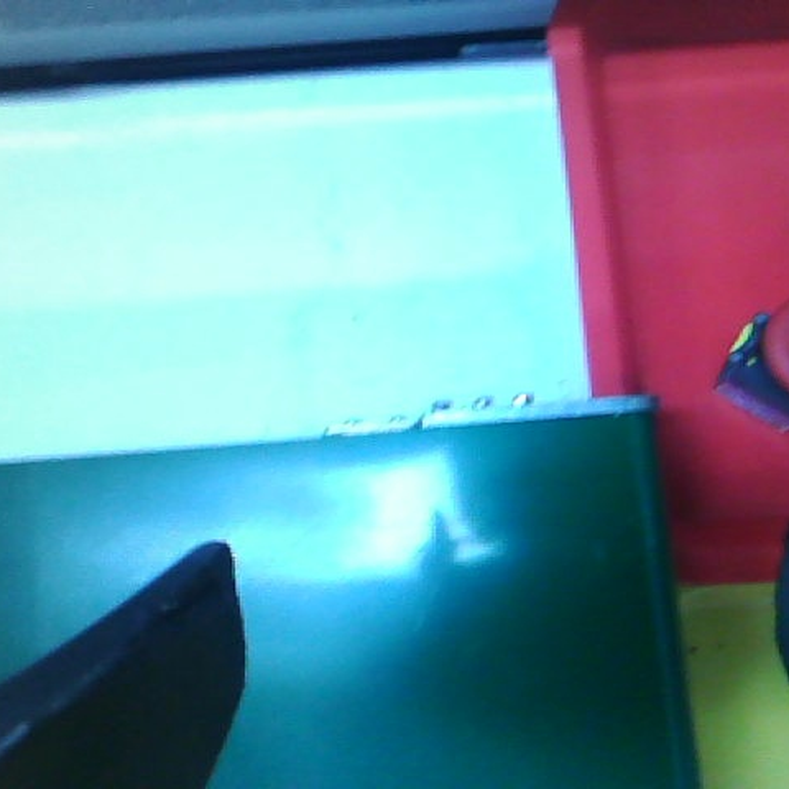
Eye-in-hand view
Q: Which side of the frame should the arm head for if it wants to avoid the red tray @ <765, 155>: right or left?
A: left
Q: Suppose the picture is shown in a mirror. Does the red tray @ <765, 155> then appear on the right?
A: no
